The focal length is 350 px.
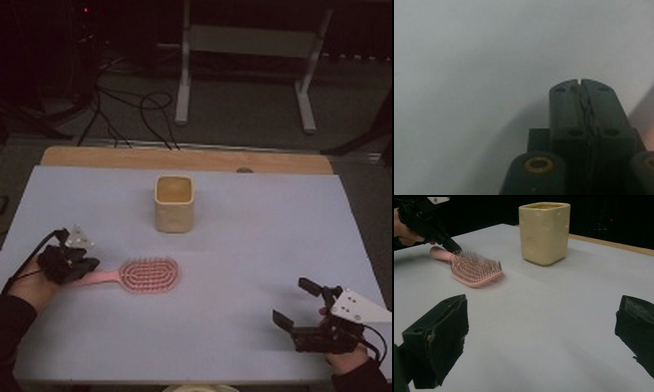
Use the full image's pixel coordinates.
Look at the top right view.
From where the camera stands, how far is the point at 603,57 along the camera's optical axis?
4.90 inches

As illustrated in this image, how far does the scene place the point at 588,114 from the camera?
3.46 inches

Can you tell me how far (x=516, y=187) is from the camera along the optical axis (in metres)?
0.067

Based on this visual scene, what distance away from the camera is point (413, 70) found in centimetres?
13.4

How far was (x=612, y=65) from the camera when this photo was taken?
12.3cm

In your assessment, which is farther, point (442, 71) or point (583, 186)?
point (442, 71)

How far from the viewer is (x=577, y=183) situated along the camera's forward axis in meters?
0.078

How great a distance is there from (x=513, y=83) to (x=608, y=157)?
57 millimetres

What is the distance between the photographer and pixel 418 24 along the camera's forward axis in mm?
139

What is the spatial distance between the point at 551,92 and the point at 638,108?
32mm

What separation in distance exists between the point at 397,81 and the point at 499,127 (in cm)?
4.4

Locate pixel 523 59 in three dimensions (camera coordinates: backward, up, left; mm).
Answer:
(-129, 14, 0)

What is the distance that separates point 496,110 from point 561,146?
50 mm

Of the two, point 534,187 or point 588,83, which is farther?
point 588,83

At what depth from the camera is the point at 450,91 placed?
12.9 cm

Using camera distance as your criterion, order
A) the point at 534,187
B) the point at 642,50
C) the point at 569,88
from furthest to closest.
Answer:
1. the point at 642,50
2. the point at 569,88
3. the point at 534,187

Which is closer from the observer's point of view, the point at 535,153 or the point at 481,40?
the point at 535,153

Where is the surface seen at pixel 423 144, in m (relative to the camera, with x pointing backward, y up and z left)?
(-0.125, -0.017, 0.035)

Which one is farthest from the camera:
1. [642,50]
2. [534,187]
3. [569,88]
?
[642,50]

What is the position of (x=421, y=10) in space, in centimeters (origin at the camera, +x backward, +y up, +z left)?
(-14.1, 3.5, 4.1)

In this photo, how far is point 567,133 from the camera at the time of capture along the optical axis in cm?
8.0

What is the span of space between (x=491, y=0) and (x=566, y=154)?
0.082 metres
